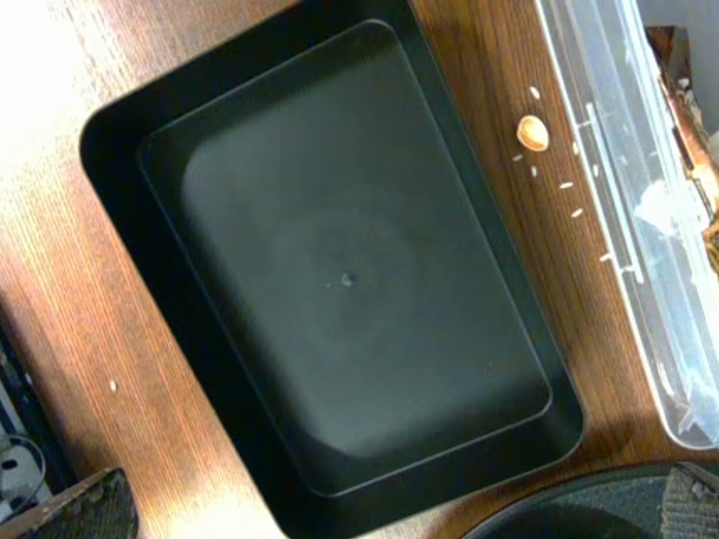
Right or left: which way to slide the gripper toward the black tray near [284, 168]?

Left

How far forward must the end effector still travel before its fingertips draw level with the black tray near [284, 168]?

24.5 cm

